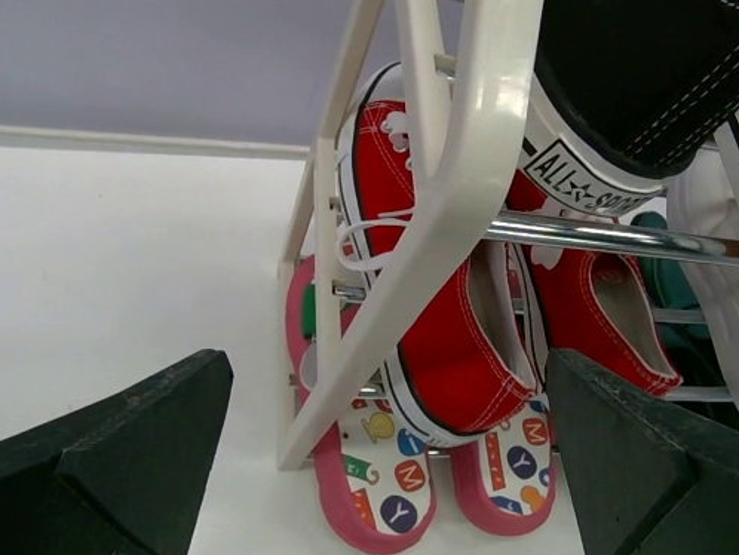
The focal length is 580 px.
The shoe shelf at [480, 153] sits 5.9 inches from the camera.
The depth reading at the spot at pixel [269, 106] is 22.6 inches.
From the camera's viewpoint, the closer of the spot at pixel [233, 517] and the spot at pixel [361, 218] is the spot at pixel [361, 218].
